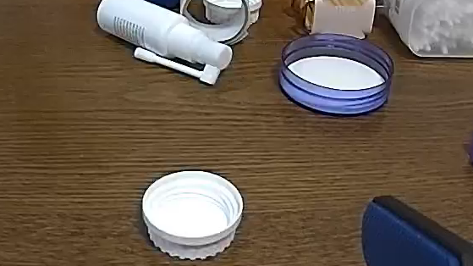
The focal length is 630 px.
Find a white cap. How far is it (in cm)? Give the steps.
Pixel: (194, 212)
Edge pixels: (141, 215), (241, 215)
Size in pixels = 241 - 141 = 100 px
Physical size: about 4.1 cm
Depth = focal length * physical size / size in pixels = 630 * 4.1 / 100 = 25.8 cm
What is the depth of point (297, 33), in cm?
42.5
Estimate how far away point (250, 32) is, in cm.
42.7
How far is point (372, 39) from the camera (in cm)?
41.5
